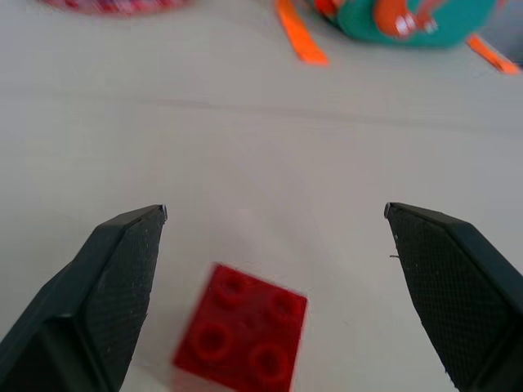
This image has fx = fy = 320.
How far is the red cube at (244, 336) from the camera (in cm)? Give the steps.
Physical size ≈ 3.5 cm
Edges: (187, 325), (298, 348)
Size in pixels = sqrt((298 - 187)^2 + (348 - 325)^2) = 113 px
Depth = focal length * physical size / size in pixels = 320 * 3.5 / 113 = 9.9 cm
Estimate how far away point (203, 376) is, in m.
0.09
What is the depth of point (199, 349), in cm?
9.3
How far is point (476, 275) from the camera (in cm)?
6.3
